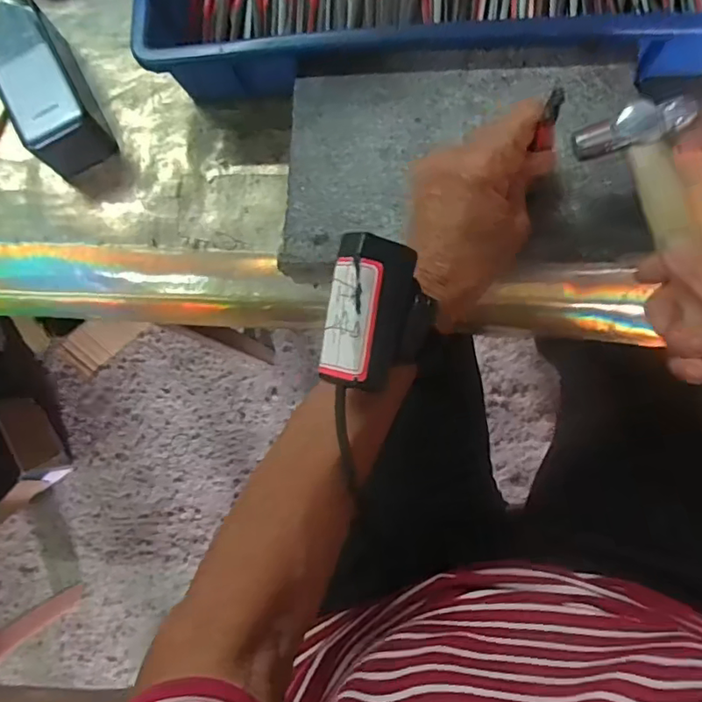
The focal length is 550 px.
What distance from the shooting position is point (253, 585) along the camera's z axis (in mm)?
253

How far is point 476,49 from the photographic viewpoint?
1.188 feet

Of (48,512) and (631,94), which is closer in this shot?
(631,94)

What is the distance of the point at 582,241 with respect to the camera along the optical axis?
348mm

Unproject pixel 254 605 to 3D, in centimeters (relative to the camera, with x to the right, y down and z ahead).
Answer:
(-4.3, 11.3, 24.9)

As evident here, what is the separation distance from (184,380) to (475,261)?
76.6 centimetres

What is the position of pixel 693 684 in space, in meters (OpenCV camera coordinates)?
(0.149, 0.145, 0.246)

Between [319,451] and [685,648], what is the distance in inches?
7.82

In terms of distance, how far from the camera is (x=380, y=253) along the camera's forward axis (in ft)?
0.815

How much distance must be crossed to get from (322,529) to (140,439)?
0.790 m

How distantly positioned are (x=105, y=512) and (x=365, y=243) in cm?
88.7

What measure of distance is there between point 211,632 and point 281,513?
0.058 m

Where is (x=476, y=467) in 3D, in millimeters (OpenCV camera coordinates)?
(103, 96, 460)

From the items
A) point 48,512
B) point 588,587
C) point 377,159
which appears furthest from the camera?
point 48,512

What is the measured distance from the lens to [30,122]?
0.396m

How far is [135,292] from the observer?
43.8 cm

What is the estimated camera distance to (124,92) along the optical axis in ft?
1.483

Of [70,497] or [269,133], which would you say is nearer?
[269,133]

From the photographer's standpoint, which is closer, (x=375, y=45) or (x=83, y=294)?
(x=375, y=45)

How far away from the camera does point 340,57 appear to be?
369mm

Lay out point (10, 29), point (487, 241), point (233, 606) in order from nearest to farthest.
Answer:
point (233, 606) < point (487, 241) < point (10, 29)

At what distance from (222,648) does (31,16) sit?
45.5cm

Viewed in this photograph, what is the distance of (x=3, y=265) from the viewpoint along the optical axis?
446 mm
